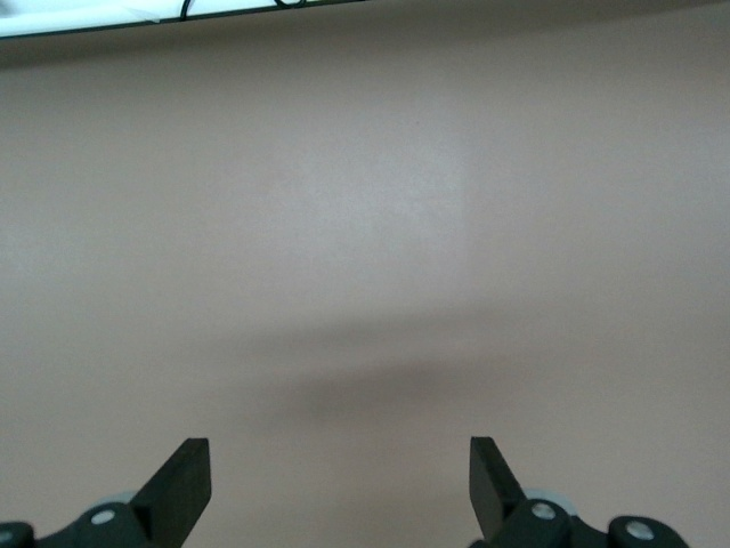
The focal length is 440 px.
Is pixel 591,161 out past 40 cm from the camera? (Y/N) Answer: Y
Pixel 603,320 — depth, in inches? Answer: Roughly 21.4 in from the viewpoint.
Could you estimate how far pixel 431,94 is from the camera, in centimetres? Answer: Looks like 53.2 cm.
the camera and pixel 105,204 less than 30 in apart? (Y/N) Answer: Y
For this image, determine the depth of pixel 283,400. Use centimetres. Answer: Around 55.2 cm.
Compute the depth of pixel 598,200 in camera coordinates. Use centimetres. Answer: Somewhere near 53.6 cm.
